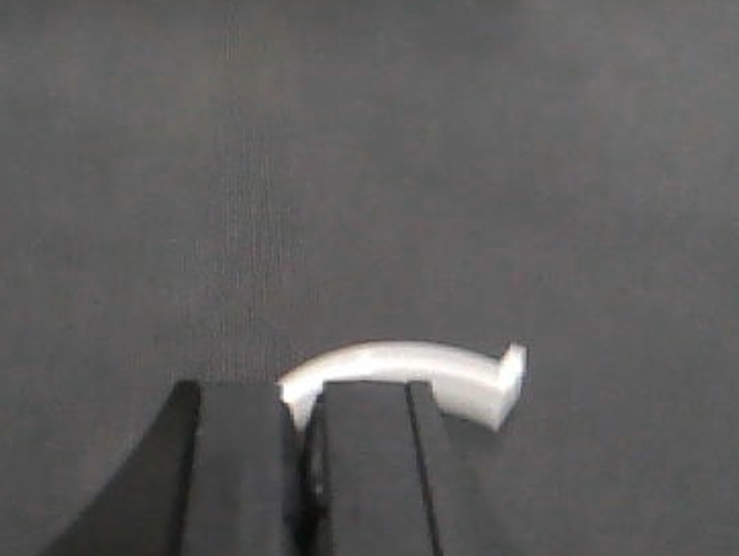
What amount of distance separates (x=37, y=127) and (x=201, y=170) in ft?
0.352

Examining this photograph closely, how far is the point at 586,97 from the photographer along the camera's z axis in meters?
0.709

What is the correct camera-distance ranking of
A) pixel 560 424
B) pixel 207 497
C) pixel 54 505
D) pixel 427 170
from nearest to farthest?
pixel 207 497
pixel 54 505
pixel 560 424
pixel 427 170

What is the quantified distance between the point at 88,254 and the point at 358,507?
0.461 metres

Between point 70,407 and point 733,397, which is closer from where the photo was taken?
point 70,407

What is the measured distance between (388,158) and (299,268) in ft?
0.390

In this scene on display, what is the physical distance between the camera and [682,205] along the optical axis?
0.631m

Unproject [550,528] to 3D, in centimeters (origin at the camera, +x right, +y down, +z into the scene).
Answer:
(7.5, 10.3, 44.9)

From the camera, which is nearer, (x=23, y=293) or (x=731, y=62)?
(x=23, y=293)

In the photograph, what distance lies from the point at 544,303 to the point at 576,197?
101 mm

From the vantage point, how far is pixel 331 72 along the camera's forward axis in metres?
0.687

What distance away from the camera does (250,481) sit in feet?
0.299

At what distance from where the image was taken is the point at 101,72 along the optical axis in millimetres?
650

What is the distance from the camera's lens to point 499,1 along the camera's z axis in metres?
0.803

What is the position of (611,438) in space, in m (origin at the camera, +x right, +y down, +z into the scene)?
(0.110, 0.072, 0.489)

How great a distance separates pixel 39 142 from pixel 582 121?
1.159ft

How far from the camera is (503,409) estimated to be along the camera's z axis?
1.595ft

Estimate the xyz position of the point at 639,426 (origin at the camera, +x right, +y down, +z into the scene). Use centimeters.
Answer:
(12.5, 6.8, 49.7)

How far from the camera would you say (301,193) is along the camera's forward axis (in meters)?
0.586

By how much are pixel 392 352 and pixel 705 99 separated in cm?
36.2

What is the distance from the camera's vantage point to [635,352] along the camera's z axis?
1.750 ft

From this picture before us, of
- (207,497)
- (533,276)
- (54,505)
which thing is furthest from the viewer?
(533,276)

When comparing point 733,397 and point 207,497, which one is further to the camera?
point 733,397
